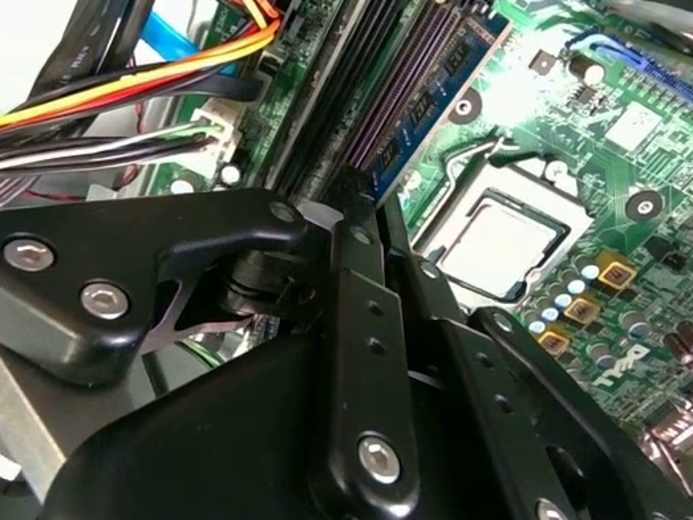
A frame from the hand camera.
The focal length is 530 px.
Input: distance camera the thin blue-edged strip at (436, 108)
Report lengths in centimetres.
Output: approximately 15.0 centimetres
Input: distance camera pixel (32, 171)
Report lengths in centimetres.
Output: approximately 12.1 centimetres
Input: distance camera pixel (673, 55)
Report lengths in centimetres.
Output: approximately 11.5 centimetres
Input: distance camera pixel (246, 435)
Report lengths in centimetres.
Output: approximately 7.0 centimetres
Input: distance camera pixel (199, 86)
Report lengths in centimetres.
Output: approximately 12.2 centimetres
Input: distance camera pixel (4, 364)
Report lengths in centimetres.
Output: approximately 6.8 centimetres
